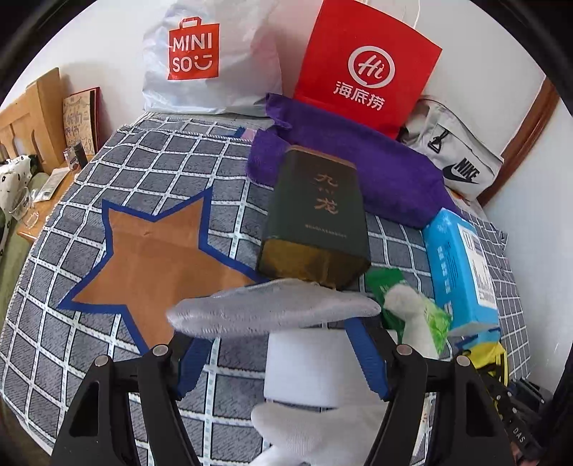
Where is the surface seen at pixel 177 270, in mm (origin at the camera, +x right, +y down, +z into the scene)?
(-88, 17, 169)

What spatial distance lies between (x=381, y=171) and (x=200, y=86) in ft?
1.06

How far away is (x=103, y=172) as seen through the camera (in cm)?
19.7

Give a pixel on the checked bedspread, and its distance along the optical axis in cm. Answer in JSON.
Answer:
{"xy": [171, 161], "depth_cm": 23.4}

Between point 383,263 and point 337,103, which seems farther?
point 337,103

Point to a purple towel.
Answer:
(361, 167)

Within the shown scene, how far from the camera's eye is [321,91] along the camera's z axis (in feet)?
1.04

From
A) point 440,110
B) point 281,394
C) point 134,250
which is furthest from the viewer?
point 440,110

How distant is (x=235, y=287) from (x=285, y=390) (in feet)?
0.30

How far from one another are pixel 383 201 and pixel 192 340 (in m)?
0.25

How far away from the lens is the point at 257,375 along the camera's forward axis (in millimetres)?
141

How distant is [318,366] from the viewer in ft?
0.39

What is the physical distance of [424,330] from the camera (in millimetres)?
146

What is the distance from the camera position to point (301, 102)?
0.34 m

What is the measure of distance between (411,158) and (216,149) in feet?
1.23

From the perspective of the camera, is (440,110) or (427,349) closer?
(427,349)

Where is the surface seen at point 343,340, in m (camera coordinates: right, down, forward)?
(0.038, 0.057, 0.127)

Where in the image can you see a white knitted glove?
(316,431)

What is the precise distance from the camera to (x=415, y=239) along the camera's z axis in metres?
0.27

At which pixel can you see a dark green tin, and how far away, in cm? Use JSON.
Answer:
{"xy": [319, 219], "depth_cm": 15.4}

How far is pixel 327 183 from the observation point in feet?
0.58
